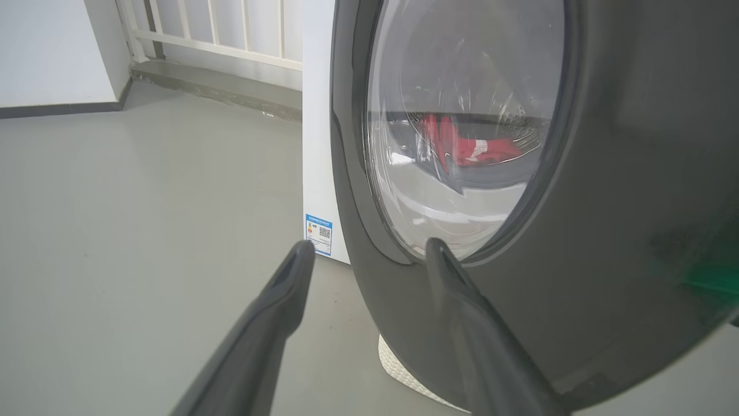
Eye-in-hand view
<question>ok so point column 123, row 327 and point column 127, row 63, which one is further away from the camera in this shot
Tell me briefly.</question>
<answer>Point column 127, row 63, by depth.</answer>
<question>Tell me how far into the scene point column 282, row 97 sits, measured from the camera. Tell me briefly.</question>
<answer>Roughly 1323 mm from the viewpoint.</answer>
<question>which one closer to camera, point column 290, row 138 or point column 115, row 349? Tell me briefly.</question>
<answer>Point column 115, row 349 sits closer.</answer>
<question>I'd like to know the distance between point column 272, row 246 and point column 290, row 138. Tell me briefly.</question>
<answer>Roughly 620 mm.</answer>
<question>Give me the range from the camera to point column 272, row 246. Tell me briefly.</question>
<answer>I'd say 720 mm.</answer>
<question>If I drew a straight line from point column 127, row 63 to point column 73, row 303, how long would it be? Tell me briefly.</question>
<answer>Straight line: 1441 mm.</answer>
